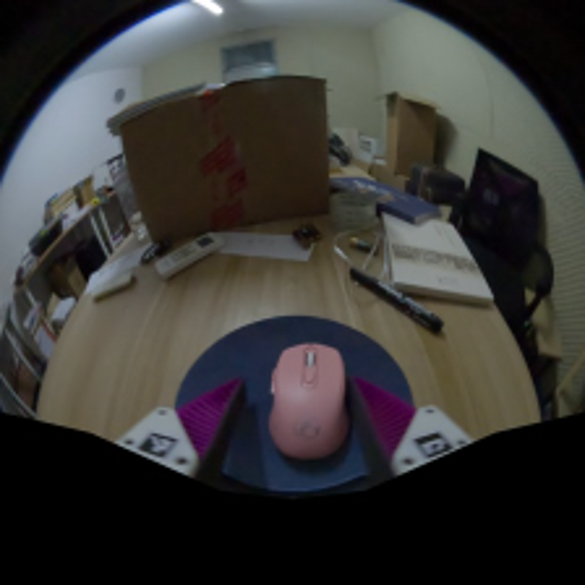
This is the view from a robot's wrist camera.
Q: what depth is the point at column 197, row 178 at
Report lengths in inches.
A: 14.8 in
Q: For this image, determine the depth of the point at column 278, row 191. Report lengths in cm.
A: 42.9 cm
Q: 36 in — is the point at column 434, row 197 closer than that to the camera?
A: no
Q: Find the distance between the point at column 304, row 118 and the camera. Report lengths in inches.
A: 13.1 in
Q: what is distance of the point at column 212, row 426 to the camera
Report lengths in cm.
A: 9.9 cm
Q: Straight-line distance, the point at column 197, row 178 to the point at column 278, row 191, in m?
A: 0.166 m
